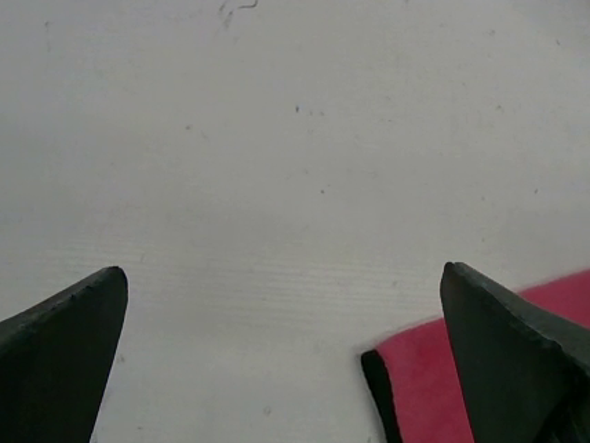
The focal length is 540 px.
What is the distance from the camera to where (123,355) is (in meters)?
0.328

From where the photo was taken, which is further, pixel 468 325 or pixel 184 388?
pixel 184 388

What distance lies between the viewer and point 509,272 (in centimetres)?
37.5

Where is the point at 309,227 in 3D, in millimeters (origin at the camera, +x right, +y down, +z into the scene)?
(10, 3, 362)

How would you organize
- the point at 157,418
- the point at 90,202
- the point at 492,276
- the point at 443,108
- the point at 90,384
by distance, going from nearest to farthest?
1. the point at 90,384
2. the point at 157,418
3. the point at 90,202
4. the point at 492,276
5. the point at 443,108

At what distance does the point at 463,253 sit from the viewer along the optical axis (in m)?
0.373

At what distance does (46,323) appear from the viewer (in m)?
0.105

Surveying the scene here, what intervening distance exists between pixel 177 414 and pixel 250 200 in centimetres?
13.7

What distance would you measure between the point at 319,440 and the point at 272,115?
8.43 inches

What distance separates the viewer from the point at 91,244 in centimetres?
34.0

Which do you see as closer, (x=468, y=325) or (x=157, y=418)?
(x=468, y=325)

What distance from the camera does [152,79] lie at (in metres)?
0.371

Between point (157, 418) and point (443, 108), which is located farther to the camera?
point (443, 108)

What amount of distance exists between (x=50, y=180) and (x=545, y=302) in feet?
1.120

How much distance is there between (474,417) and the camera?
0.124m

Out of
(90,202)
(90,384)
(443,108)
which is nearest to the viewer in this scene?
(90,384)

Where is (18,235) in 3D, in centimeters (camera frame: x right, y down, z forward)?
(-16.9, 0.8, 33.5)

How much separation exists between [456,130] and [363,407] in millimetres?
207

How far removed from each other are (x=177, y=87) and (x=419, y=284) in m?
0.215

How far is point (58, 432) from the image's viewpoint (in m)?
0.110

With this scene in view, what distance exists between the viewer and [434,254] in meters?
0.370

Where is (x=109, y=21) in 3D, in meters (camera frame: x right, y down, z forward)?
(-0.132, -0.143, 0.377)

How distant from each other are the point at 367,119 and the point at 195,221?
14.3cm
